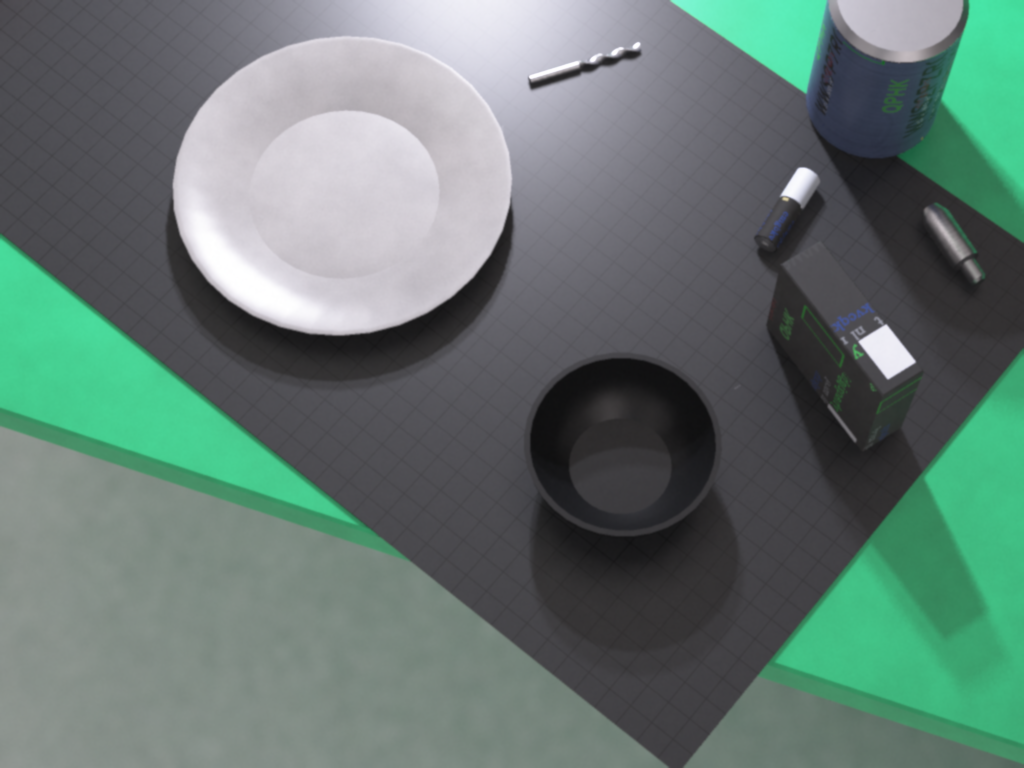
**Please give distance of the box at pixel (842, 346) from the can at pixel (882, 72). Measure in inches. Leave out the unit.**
6.0

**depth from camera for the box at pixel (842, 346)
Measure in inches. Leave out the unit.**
44.5

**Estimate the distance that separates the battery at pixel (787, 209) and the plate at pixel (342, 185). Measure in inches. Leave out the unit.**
9.7

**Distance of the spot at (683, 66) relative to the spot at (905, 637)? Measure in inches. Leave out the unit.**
14.0

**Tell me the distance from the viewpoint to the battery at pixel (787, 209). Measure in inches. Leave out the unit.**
48.4

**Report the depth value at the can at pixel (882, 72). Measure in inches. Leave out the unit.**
46.1

